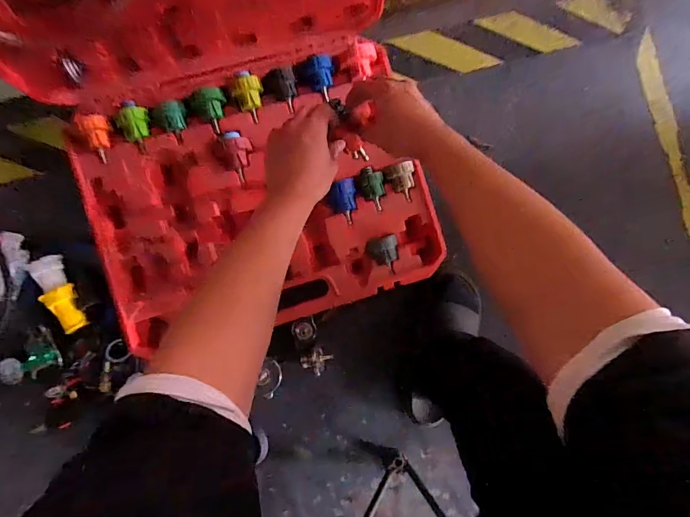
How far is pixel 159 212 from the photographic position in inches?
26.88

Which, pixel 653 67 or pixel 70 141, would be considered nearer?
pixel 70 141

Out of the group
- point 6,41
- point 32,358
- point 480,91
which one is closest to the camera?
point 6,41

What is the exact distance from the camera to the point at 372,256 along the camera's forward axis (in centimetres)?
70.3

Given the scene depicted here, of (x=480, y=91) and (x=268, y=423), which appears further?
(x=480, y=91)

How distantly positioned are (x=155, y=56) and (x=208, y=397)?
600 millimetres

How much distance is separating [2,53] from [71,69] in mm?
75

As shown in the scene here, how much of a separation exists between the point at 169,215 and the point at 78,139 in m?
0.19

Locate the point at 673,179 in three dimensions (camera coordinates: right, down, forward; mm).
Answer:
(679, -163, 792)

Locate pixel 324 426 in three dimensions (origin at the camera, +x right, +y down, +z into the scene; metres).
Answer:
(-0.038, 0.315, 0.725)

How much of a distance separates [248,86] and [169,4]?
0.16 metres

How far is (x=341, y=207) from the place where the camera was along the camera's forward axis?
68.5 cm

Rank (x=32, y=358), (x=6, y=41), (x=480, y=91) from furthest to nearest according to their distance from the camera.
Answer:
(x=480, y=91), (x=32, y=358), (x=6, y=41)

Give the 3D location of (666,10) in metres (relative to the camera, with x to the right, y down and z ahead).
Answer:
(0.709, -0.547, 0.845)

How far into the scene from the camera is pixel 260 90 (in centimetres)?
67.8

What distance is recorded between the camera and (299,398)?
0.72 meters

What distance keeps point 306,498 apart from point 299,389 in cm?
20.0

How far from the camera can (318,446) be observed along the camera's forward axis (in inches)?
28.26

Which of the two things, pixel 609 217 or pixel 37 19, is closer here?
pixel 37 19

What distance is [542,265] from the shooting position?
0.885 ft

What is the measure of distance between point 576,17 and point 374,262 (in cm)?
68.3

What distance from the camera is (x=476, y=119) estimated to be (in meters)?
0.80

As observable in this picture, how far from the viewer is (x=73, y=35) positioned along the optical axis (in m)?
0.56
